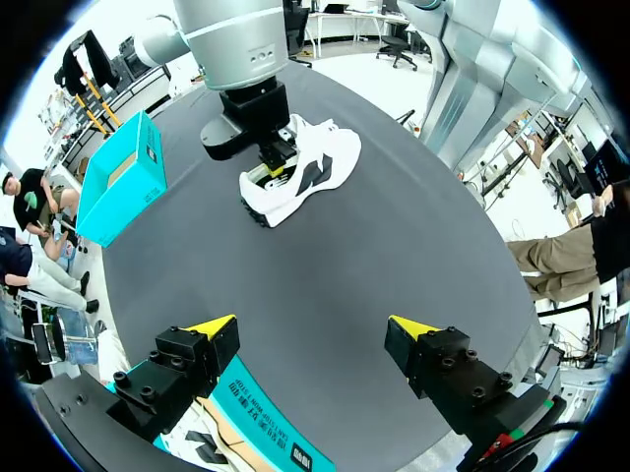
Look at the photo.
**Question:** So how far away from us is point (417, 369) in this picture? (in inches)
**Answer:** About 2.8in

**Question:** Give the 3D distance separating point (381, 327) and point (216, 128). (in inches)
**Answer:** About 15.8in

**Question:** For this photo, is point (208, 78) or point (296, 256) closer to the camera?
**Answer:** Point (208, 78)

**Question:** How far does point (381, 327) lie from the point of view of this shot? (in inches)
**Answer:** About 13.1in

